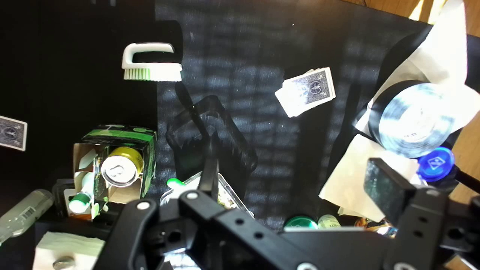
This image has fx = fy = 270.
Prompt: If this photo were mirrored top-to-bottom, would the bottle near 19,218 appear on the left or right of the green lid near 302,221?
[A] left
[B] right
Response: A

Prompt: If a pan meant to centre the bottle near 19,218 went the wrong way, which edge of the view would the bottle near 19,218 drift toward, left or right?
[A] right
[B] left
Response: B

Prompt: In the camera image, which way should you move to go from the green lid toward the green cap near 79,203, left or right?
[A] right
[B] left
Response: B

